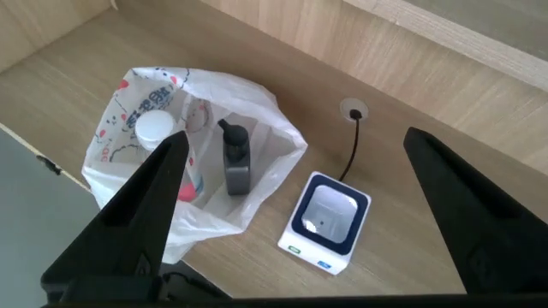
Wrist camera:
- distance camera to the bag at (267, 178): 39.8 centimetres
- the pump bottle at (235, 162) depth from viewpoint: 36.0 centimetres
- the pump bottle at (235, 162) real width: 3.4 centimetres
- the white barcode scanner at (325, 222) depth value: 37.1 centimetres
- Euclidean distance the pump bottle at (235, 162) to the white barcode scanner at (325, 222): 14.3 centimetres
